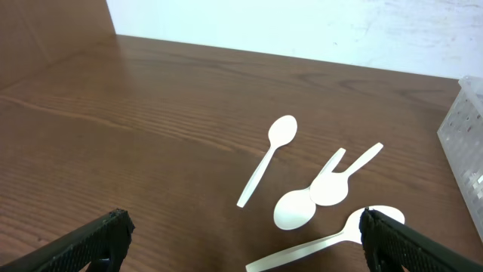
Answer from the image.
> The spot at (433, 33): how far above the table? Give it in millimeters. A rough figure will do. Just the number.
86
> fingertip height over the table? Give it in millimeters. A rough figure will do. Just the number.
148
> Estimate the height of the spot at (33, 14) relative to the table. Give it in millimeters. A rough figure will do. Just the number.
93
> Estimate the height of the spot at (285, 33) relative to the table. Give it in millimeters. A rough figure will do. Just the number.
53
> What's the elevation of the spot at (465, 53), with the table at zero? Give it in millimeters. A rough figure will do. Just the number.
53
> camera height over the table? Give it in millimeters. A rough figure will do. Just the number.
235
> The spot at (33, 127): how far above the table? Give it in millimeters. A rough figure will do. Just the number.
0
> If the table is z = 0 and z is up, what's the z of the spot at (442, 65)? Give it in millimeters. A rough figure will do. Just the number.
25
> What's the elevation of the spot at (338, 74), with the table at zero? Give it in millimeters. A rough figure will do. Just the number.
0
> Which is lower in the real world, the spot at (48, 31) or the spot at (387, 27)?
spot at (48, 31)
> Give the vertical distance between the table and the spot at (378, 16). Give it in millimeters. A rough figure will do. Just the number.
107
